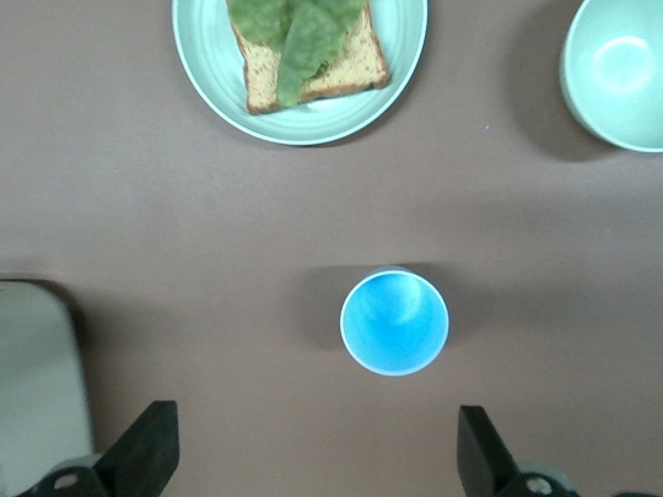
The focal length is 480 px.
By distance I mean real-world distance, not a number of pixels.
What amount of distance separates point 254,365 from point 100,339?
0.146 meters

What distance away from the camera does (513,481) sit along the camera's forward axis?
0.346ft

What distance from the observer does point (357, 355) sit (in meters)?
0.350

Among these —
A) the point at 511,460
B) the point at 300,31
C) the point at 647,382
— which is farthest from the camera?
the point at 647,382

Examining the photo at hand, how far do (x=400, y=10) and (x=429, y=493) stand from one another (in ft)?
1.405

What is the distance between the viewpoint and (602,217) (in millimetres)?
394

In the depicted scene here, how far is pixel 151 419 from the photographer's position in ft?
0.450

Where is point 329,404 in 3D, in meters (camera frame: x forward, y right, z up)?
(0.438, -0.001, -0.144)

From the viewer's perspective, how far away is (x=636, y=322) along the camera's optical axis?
404 millimetres

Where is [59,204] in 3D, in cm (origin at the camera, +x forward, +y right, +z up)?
(43.1, -24.3, 3.9)

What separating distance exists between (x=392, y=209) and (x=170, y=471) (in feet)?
0.979

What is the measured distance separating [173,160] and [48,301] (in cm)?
16.2

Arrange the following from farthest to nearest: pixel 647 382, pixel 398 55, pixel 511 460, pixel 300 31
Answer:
pixel 647 382 → pixel 398 55 → pixel 300 31 → pixel 511 460

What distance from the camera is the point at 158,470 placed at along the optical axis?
137 mm

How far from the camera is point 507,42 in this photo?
381 millimetres

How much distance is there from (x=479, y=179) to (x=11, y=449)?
414mm

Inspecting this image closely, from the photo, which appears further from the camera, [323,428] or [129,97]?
[323,428]

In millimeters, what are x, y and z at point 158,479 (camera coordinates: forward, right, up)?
(137, -50, -66)

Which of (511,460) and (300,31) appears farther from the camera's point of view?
(300,31)

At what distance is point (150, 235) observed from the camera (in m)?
0.429

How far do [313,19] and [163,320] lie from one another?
0.288m

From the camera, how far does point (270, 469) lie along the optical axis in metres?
0.451

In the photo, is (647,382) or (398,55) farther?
(647,382)
